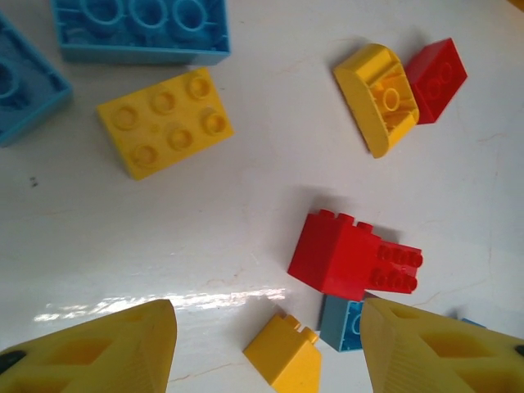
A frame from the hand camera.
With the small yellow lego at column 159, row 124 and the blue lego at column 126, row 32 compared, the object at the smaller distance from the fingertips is the small yellow lego.
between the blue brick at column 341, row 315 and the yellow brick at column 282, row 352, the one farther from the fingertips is the blue brick.
